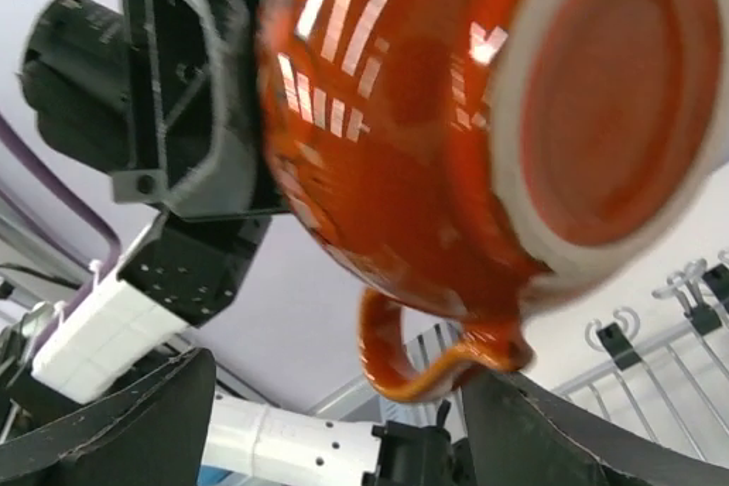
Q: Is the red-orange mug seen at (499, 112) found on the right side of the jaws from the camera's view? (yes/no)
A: Yes.
